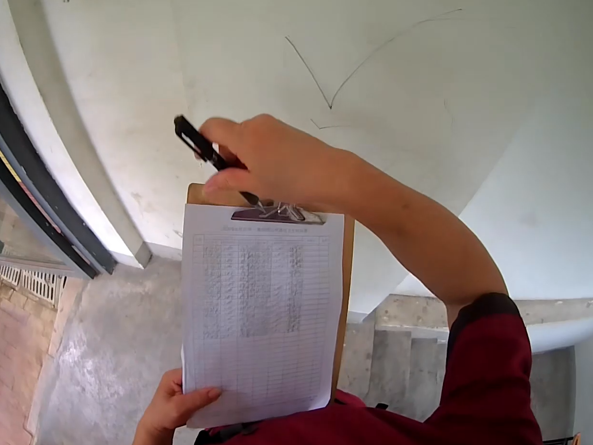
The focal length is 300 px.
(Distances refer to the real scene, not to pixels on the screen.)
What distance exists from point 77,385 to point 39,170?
1151 millimetres

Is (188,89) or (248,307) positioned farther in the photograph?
(188,89)

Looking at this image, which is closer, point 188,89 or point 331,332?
point 331,332

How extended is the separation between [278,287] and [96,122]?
3.096 ft

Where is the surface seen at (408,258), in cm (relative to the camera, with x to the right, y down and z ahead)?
(11.1, 3.6, 27.6)

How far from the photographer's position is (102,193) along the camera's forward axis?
1083 millimetres

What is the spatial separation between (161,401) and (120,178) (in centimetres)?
105.0

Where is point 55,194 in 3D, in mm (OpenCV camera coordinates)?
(-1074, -119, 994)

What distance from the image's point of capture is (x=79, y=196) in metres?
1.01

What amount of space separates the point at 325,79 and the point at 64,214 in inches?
51.94

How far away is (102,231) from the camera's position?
1.30 metres

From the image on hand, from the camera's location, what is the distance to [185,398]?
296 millimetres

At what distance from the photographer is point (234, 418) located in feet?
1.10

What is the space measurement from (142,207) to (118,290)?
668mm

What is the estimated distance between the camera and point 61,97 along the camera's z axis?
692 millimetres

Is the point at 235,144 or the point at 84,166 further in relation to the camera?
the point at 84,166

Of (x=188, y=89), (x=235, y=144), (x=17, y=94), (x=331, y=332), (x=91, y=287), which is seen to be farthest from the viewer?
(x=91, y=287)

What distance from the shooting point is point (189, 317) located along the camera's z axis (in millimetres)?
316

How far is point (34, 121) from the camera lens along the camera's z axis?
0.68 metres

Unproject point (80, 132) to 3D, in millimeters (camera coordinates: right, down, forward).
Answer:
(-800, -337, 846)

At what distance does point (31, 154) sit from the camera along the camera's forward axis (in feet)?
2.57

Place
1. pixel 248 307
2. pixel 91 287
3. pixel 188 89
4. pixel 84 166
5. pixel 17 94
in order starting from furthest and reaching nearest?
pixel 91 287, pixel 84 166, pixel 17 94, pixel 188 89, pixel 248 307

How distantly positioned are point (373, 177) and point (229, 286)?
0.672 ft
